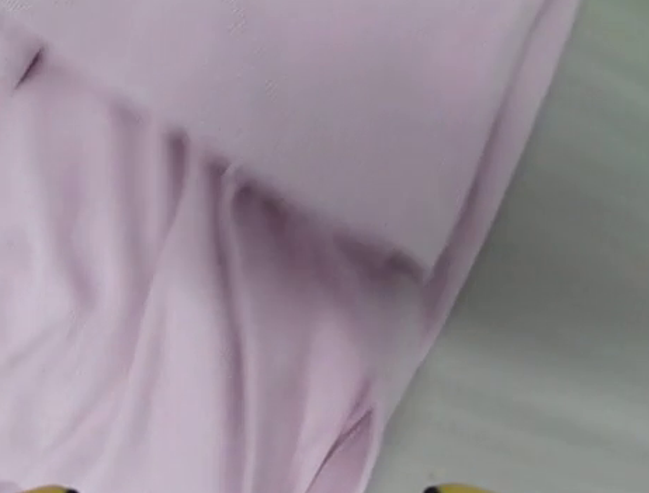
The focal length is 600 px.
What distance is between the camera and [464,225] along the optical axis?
0.199 m

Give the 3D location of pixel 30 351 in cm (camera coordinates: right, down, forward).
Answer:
(-10.7, 4.0, 19.6)

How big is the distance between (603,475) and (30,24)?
0.284 metres

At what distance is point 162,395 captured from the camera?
19.6cm

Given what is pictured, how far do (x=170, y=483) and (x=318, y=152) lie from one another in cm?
12.8

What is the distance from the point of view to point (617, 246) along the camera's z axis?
7.86 inches

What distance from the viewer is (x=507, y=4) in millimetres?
199

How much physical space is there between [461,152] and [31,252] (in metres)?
0.156

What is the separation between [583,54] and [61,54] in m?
0.197

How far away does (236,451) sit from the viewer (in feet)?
0.646

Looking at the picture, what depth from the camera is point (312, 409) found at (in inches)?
7.76

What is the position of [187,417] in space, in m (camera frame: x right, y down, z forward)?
(-0.047, 0.060, 0.196)

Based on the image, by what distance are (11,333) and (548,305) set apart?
7.69 inches

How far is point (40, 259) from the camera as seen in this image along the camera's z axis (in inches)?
7.70

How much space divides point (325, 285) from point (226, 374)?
0.045 meters

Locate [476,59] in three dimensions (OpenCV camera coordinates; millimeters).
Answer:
(55, -66, 199)

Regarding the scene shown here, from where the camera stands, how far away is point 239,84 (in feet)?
0.645

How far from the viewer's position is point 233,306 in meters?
0.197
